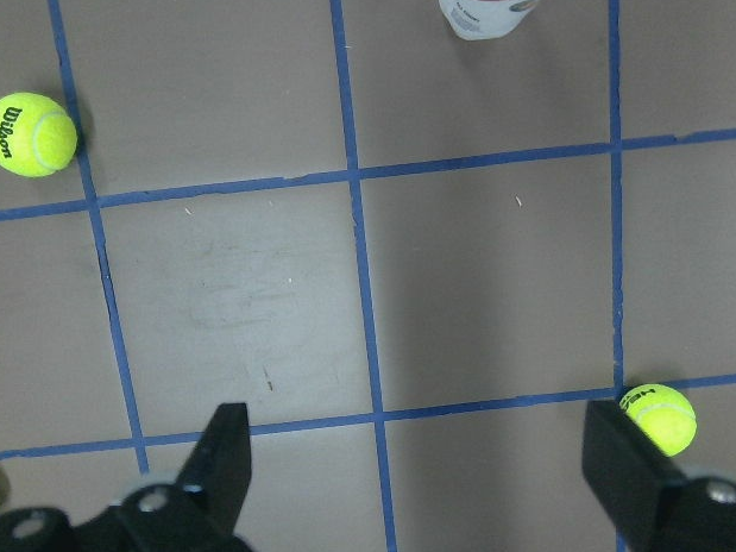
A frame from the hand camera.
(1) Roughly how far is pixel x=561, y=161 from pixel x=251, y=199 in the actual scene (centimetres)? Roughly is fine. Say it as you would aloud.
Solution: Twenty-nine centimetres.
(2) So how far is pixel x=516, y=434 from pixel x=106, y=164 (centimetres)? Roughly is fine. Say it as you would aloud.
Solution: Forty-seven centimetres.
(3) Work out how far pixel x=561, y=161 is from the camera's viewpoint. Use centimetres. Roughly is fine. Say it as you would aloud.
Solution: Fifty centimetres.
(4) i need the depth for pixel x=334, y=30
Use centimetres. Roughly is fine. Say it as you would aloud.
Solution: Forty-eight centimetres.
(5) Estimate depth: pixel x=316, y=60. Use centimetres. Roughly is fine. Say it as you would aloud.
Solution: Forty-nine centimetres.
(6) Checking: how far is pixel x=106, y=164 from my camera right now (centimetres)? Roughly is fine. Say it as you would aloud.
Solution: Fifty centimetres.
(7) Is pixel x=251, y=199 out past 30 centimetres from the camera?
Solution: Yes.
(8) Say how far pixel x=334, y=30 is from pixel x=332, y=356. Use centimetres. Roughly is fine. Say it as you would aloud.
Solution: Thirty centimetres.
